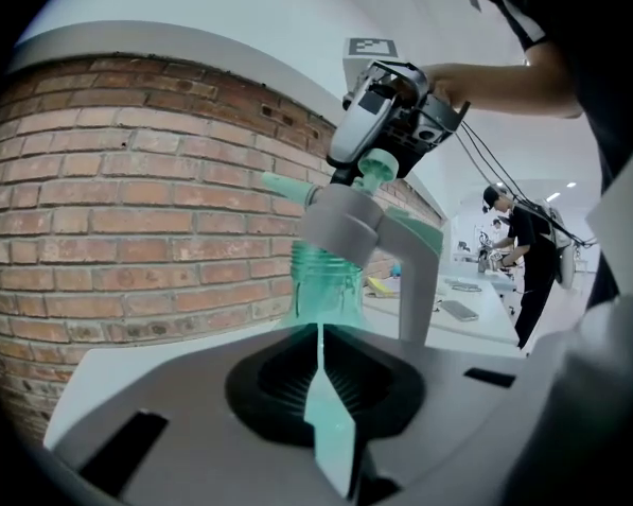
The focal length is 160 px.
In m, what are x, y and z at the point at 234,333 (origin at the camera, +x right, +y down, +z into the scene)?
(-0.210, 0.207, 0.366)

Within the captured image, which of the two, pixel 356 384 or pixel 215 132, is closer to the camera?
pixel 356 384

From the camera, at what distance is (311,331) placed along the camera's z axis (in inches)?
4.02

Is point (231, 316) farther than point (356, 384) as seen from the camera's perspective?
Yes

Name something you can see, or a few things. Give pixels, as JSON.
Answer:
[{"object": "see-through green bottle", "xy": [327, 283]}]

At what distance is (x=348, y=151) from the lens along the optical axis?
113 mm

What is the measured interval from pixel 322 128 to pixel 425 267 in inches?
25.14

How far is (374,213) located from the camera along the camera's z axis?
11.9cm

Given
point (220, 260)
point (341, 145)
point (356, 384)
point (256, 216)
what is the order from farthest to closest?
point (256, 216) > point (220, 260) > point (341, 145) > point (356, 384)

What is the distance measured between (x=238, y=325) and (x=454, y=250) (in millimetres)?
3557

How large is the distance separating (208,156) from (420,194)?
154.8 centimetres

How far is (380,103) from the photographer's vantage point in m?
0.10

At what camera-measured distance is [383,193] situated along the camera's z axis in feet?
2.76

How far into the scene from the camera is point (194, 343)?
298 millimetres

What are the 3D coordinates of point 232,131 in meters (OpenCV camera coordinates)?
(-0.221, -0.313, 0.328)

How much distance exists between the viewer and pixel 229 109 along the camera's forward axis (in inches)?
12.16

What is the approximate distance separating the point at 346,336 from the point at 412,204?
57.76 inches

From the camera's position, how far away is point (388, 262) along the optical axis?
93.5cm
